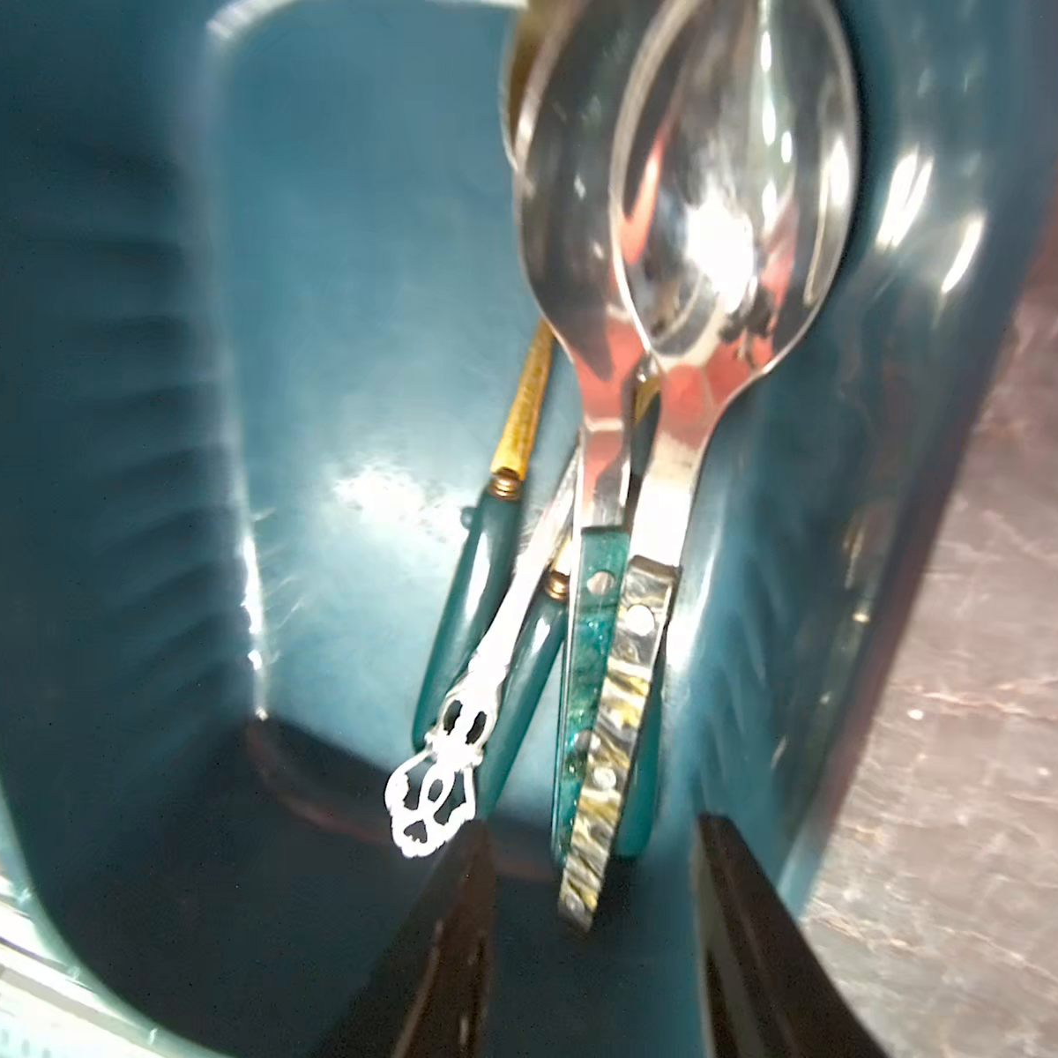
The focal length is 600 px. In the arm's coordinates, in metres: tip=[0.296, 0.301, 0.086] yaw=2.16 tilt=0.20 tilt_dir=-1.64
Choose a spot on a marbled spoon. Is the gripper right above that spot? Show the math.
Marbled spoon: pixel (621, 713)
Spot straight below the gripper: (627, 672)
Error right in the picture: about -0.001 m
Error up in the picture: about -0.012 m
Picture right, in the arm's axes = (cos(yaw), sin(yaw)) = (cos(2.16), sin(2.16)) = (-0.556, 0.831)
Picture up, in the arm's axes = (-sin(yaw), cos(yaw)) = (-0.831, -0.556)
Move = error right * picture right + error up * picture up = -0.001 * (-0.556, 0.831) + (-0.012) * (-0.831, -0.556) = (0.011, 0.006) m
Target = tip + move = (0.296, 0.301) + (0.011, 0.006) = (0.307, 0.307) m
Distance to move = sqrt(0.011^2 + 0.006^2) = 0.013 m
Lined up (within 0.02 m)? 0.013 < 0.02, so yes
